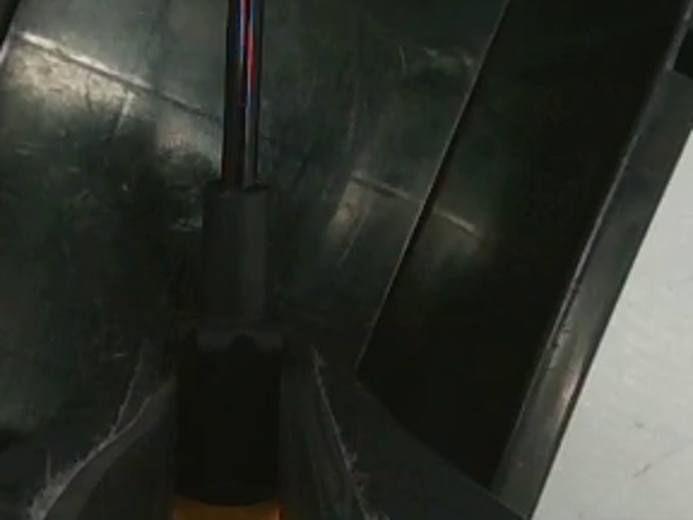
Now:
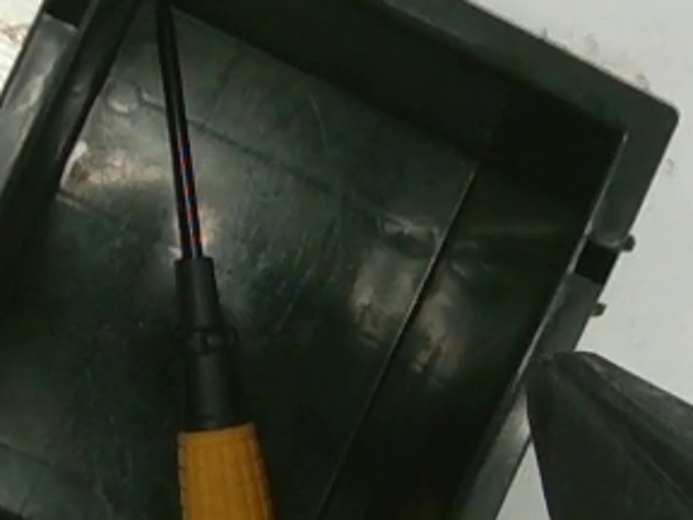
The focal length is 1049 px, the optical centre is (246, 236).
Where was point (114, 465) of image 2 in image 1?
[98, 350]
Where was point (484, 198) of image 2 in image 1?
[526, 19]
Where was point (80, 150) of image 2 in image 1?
out of view
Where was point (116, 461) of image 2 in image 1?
[101, 344]
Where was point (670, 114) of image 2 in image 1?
out of view
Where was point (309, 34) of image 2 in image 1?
out of view
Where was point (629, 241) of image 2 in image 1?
out of view
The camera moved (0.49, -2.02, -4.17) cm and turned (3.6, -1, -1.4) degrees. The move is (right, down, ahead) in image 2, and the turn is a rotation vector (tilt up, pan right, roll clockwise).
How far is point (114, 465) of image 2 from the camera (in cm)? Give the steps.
Same point in image 1: (98, 350)
Lens distortion: small
Without the rotation = (98, 350) rotated by (-3.6, 1, 1.4) degrees = (112, 413)
Parallax in y = 413 - 465 = -52 px
Pixels from centre = 413 - 236 = 177 px
Depth = (focal length × move down - pixels from centre × move ahead) / parallax = (1049 × (-2.02) - 177 × (-4.17)) / (-52) = (-2118.98 - (-738.09)) / (-52) = -1380.89 / (-52) = 26.6 cm
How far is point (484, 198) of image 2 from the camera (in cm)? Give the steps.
Same point in image 1: (526, 19)
Lens distortion: small
Without the rotation = (526, 19) rotated by (-3.6, 1, 1.4) degrees = (547, 93)
Parallax in y = 93 - 198 = -105 px
Pixels from centre = 93 - 236 = -143 px
Depth = (focal length × move down - pixels from centre × move ahead) / parallax = (1049 × (-2.02) - (-143) × (-4.17)) / (-105) = (-2118.98 - 596.31) / (-105) = -2715.29 / (-105) = 25.9 cm
